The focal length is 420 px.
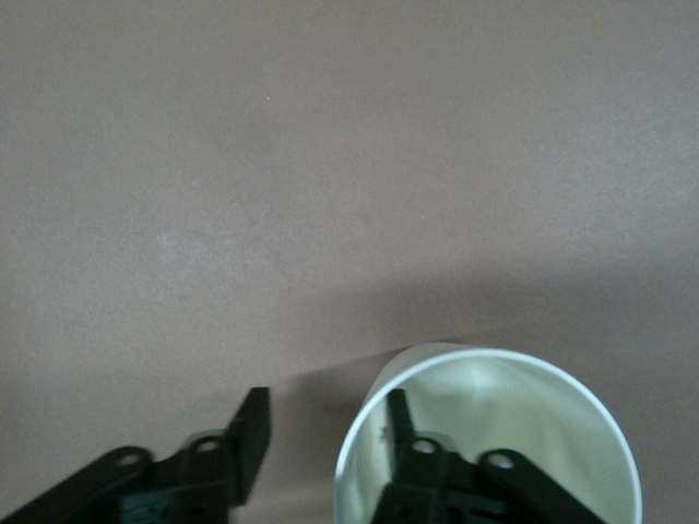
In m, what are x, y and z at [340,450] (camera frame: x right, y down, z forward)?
(-0.006, 0.082, 0.188)

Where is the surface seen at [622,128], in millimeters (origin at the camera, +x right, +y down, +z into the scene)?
(122, -63, 190)

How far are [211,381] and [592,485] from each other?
0.15 meters

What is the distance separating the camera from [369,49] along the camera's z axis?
0.639 feet

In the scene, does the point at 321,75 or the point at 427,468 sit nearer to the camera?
the point at 427,468

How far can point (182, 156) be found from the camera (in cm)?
19.5

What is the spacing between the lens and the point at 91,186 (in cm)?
19.6

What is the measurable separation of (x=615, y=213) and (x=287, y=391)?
0.549ft

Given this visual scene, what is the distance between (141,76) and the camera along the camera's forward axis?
19.7cm

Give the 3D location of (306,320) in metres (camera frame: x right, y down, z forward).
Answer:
(-0.021, 0.024, 0.191)

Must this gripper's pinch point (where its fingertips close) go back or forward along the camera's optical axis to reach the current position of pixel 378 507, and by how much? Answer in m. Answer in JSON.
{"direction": "back", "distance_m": 0.078}

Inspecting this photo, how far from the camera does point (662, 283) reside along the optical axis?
0.19 m

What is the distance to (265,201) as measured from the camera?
19.3cm

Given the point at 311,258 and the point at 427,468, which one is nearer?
the point at 427,468

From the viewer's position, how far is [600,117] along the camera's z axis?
19.1cm

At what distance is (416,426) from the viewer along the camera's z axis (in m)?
0.19

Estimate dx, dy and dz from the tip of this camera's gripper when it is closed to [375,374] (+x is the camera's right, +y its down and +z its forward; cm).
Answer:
(2.0, -1.4, 2.5)

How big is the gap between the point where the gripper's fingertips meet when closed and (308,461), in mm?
36

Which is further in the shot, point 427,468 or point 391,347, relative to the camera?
point 391,347

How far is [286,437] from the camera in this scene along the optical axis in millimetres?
189

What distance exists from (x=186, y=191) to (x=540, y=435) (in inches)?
7.19

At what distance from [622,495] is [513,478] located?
0.05m

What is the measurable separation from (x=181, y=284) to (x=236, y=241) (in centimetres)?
3.2

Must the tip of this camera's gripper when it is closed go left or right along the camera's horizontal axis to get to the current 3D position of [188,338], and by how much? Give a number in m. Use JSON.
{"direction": "left", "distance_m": 0.065}
